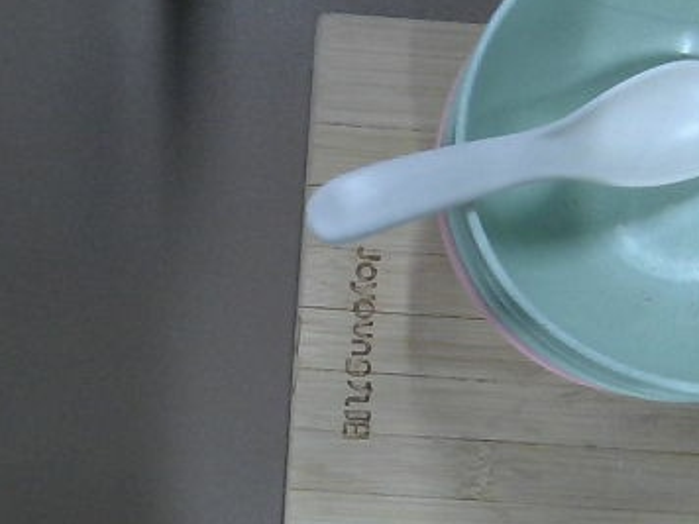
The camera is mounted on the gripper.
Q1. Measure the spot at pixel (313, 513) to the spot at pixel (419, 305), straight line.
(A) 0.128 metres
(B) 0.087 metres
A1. B

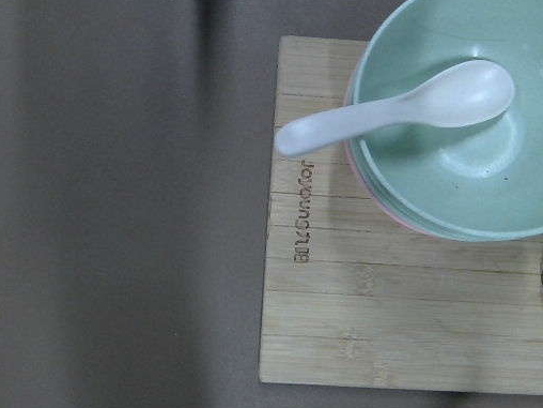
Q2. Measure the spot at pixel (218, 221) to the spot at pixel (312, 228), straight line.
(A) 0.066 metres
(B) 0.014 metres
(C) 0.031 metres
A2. A

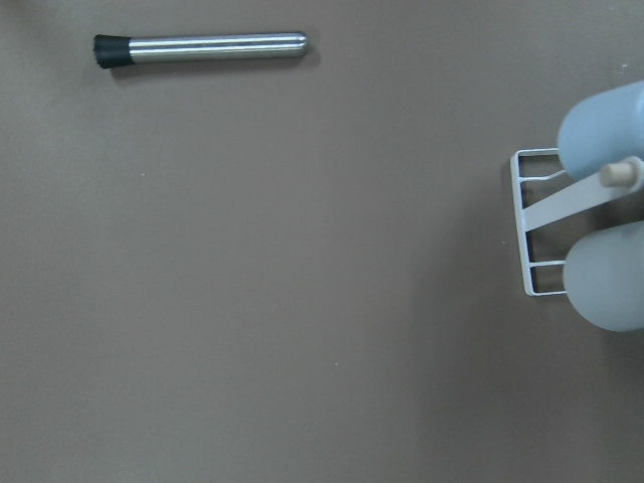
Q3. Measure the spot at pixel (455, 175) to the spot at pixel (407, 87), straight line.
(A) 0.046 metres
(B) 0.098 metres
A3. B

